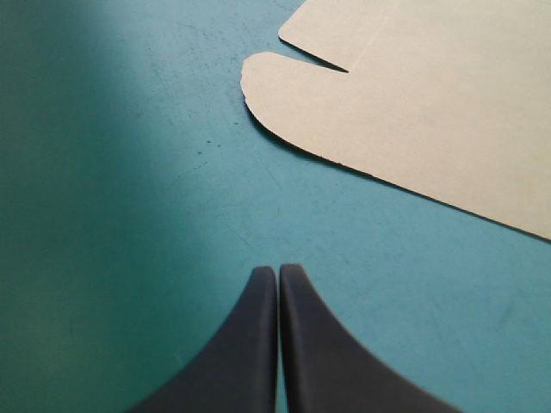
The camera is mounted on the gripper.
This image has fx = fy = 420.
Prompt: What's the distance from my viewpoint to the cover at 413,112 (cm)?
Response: 33.7 cm

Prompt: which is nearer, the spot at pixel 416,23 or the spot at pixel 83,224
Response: the spot at pixel 83,224

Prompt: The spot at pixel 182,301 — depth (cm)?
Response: 25.7 cm

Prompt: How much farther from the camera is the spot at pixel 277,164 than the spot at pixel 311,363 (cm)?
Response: 24.8 cm

